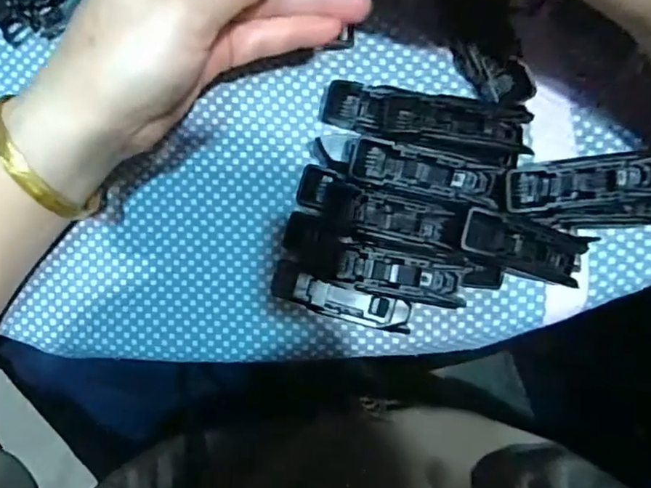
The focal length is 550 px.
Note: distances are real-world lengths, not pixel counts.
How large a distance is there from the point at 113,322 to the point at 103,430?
155mm

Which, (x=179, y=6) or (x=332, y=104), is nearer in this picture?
(x=179, y=6)

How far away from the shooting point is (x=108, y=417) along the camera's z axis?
37.6 centimetres

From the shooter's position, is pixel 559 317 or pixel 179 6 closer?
pixel 179 6

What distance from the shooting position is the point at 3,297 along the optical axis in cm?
23.8

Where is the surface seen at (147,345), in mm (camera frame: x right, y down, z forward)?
(-92, 52, 267)

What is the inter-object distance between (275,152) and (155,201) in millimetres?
65

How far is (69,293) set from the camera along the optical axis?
265mm

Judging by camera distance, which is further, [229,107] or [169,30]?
[229,107]

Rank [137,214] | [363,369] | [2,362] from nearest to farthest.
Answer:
[137,214] < [2,362] < [363,369]

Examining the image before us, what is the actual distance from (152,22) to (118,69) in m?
0.018

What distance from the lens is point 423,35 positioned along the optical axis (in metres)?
0.275

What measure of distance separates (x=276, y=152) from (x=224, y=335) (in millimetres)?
95

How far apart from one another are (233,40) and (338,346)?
0.484ft

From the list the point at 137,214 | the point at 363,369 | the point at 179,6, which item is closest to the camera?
the point at 179,6

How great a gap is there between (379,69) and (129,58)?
0.136 m

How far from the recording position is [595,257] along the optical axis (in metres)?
0.278

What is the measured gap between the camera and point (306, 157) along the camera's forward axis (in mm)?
271

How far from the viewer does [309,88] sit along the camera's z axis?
272mm

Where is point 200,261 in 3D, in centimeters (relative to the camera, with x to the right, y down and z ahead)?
(-6.4, 0.9, 26.7)

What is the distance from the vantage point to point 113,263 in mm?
266

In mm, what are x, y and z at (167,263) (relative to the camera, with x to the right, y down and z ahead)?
(-81, 10, 267)

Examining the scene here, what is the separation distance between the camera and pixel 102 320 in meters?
0.266
